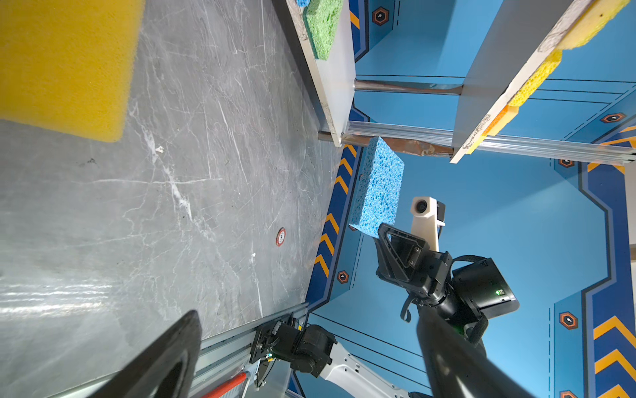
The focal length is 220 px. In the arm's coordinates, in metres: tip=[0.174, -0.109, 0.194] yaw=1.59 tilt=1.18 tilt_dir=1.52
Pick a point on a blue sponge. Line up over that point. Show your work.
Blue sponge: pixel (376, 195)
Going straight down, the gripper lands at: (56, 217)
Gap right in the picture ≈ 0.221 m
Gap up in the picture ≈ -0.060 m, ignoring height (the point only appears above the landing spot because of the viewpoint)
Picture right, in the arm's axes = (cos(yaw), sin(yaw)) = (cos(1.59), sin(1.59)) = (-0.019, 1.000)
Picture up, in the arm's axes = (-sin(yaw), cos(yaw)) = (-1.000, -0.019)
Move = gap right × picture right + gap up × picture up = 0.221 × (-0.019, 1.000) + (-0.060) × (-1.000, -0.019) = (0.056, 0.222) m
Target = tip + move = (0.174, -0.109) + (0.056, 0.222) = (0.230, 0.113) m
Length of the move = √(0.056² + 0.222²) = 0.229 m
Lined up already (within 0.02 m)? 0.229 ≥ 0.02, so no
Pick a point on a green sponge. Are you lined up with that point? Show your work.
Green sponge: pixel (314, 15)
Going straight down, the gripper lands at: (56, 217)
Gap right in the picture ≈ 0.278 m
Gap up in the picture ≈ 0.132 m
Picture right, in the arm's axes = (cos(yaw), sin(yaw)) = (cos(1.59), sin(1.59)) = (-0.019, 1.000)
Picture up, in the arm's axes = (-sin(yaw), cos(yaw)) = (-1.000, -0.019)
Move = gap right × picture right + gap up × picture up = 0.278 × (-0.019, 1.000) + 0.132 × (-1.000, -0.019) = (-0.137, 0.275) m
Target = tip + move = (0.174, -0.109) + (-0.137, 0.275) = (0.037, 0.166) m
Length of the move = √((-0.137)² + 0.275²) = 0.307 m
Lined up (within 0.02 m)? 0.307 ≥ 0.02, so no
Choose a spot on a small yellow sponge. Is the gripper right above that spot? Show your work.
Small yellow sponge: pixel (67, 43)
Going straight down, the gripper lands at: (56, 217)
Gap right in the picture ≈ 0.038 m
Gap up in the picture ≈ 0.096 m
Picture right, in the arm's axes = (cos(yaw), sin(yaw)) = (cos(1.59), sin(1.59)) = (-0.019, 1.000)
Picture up, in the arm's axes = (-sin(yaw), cos(yaw)) = (-1.000, -0.019)
Move = gap right × picture right + gap up × picture up = 0.038 × (-0.019, 1.000) + 0.096 × (-1.000, -0.019) = (-0.097, 0.036) m
Target = tip + move = (0.174, -0.109) + (-0.097, 0.036) = (0.077, -0.073) m
Length of the move = √((-0.097)² + 0.036²) = 0.103 m
Lined up (within 0.02 m)? 0.103 ≥ 0.02, so no
